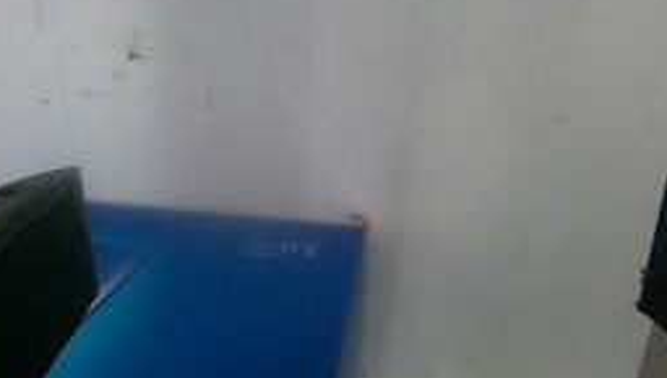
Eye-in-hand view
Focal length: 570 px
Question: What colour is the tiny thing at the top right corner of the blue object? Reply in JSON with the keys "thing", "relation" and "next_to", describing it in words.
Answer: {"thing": "small orange-red piece", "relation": "at the top right corner of", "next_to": "blue object"}

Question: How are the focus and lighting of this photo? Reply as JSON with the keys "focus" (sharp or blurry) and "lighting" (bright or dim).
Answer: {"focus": "blurry", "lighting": "dim"}

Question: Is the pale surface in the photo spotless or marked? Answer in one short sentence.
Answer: The pale surface is marked with a few dark smudges.

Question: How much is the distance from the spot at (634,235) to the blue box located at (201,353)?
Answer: 0.201 meters or so.

